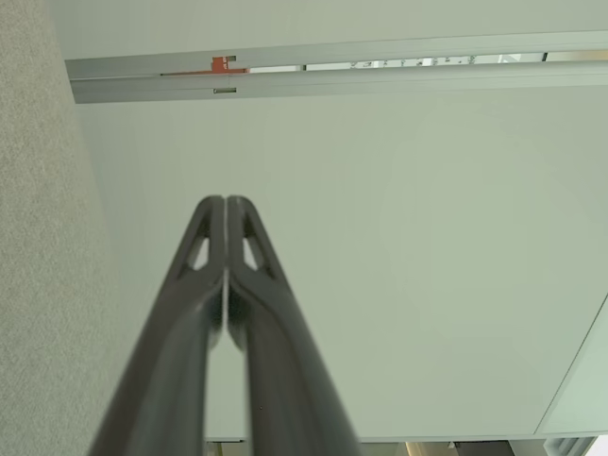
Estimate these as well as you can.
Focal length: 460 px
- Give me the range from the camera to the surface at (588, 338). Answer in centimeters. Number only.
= 110.6
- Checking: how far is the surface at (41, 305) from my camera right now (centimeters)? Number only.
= 28.4
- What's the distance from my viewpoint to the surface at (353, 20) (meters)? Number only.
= 0.642
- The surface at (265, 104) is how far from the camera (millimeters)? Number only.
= 702
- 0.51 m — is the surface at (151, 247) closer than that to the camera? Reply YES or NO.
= NO.
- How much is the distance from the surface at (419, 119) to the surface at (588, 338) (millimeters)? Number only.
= 675
